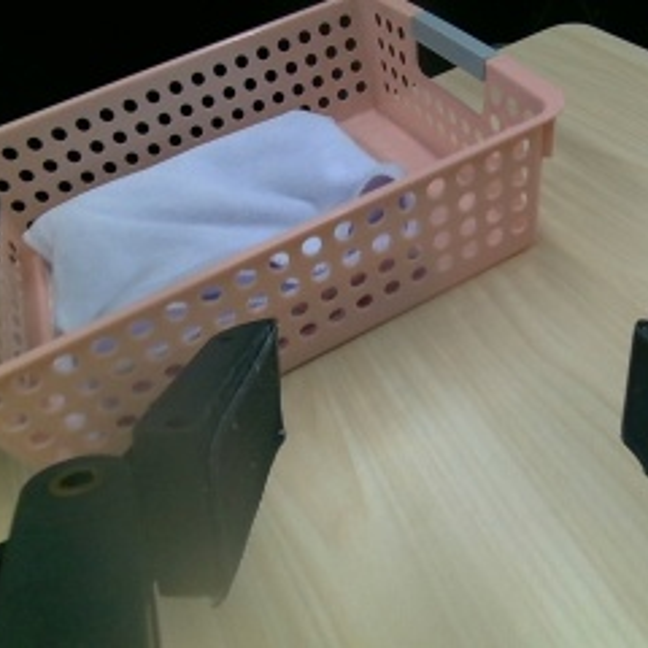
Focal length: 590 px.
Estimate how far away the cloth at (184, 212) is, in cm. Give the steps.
Actual size ≈ 18.3 cm
Endpoints: (53, 274), (349, 135)
Apparent size = √((349 - 53)² + (274 - 135)²) = 327 px
Depth = focal length · actual size / apparent size = 590 · 18.3 / 327 = 33.0 cm
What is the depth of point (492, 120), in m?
0.312
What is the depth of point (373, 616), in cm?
21.3
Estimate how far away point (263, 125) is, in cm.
35.2
